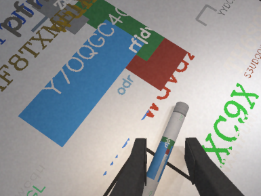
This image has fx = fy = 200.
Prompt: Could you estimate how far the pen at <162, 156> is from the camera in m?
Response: 0.123 metres.

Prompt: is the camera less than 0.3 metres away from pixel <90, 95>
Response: Yes

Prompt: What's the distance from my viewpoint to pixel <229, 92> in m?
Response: Around 0.146 metres.

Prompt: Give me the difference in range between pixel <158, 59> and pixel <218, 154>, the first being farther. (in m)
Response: Roughly 0.023 metres farther from the camera.

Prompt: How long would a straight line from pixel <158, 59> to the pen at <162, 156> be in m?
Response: ~0.072 metres

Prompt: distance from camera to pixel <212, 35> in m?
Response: The depth is 0.161 metres.

